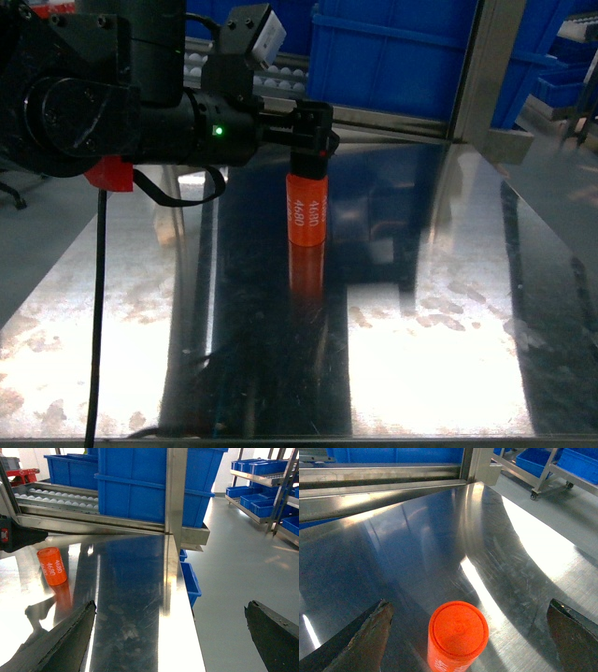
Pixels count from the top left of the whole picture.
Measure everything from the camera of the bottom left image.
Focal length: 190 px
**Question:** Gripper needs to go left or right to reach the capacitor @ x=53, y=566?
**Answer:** Left, that's it.

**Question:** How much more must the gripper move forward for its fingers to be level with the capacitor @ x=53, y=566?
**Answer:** Looks like 288 mm.

